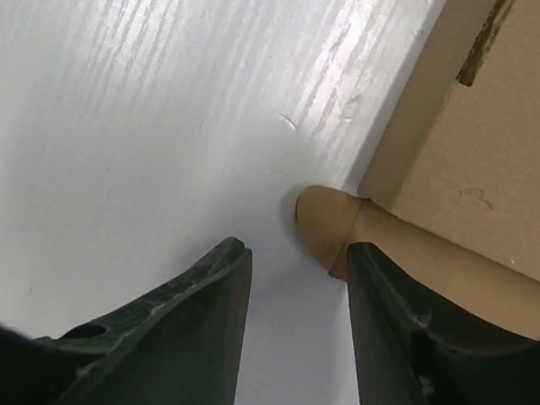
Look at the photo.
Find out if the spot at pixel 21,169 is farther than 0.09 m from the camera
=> yes
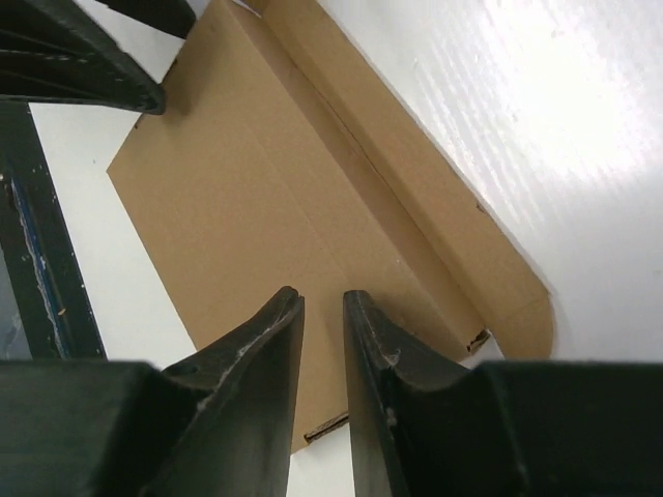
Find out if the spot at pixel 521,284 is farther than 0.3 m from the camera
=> no
